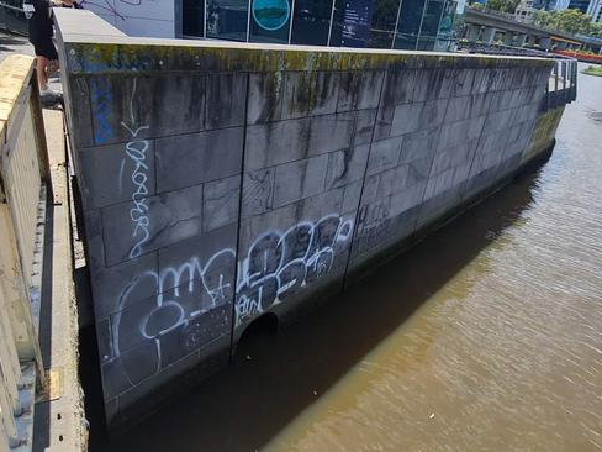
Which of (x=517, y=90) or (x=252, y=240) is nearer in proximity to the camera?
(x=252, y=240)

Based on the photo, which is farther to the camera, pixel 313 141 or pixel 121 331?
pixel 313 141

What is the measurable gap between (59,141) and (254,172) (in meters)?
2.99

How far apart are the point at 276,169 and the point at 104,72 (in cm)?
220

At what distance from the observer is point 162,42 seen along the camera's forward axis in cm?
358

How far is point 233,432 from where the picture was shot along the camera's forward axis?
5.00 metres

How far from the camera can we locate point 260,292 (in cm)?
567

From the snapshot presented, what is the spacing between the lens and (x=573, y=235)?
11059mm

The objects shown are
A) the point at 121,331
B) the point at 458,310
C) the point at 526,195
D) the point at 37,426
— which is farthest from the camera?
the point at 526,195

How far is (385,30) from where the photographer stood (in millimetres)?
15435

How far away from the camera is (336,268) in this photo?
7010 mm

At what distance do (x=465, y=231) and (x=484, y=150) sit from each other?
203cm

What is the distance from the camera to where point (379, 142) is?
6.57 meters

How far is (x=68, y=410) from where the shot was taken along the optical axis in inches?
87.8

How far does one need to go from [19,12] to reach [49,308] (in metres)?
23.0

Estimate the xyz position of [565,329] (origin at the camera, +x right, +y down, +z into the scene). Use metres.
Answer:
(4.33, 1.69, 7.52)

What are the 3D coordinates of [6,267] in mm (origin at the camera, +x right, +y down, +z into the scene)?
(-1306, 184, 1884)

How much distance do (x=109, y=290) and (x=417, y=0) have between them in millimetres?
15926

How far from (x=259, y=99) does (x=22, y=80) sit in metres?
2.19

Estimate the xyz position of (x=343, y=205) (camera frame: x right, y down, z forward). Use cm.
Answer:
(61, -30, 647)

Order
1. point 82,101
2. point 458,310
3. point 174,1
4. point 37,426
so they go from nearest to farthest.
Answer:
point 37,426 < point 82,101 < point 458,310 < point 174,1

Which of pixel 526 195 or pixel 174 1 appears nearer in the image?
pixel 174 1

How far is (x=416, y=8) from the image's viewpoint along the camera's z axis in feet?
53.0
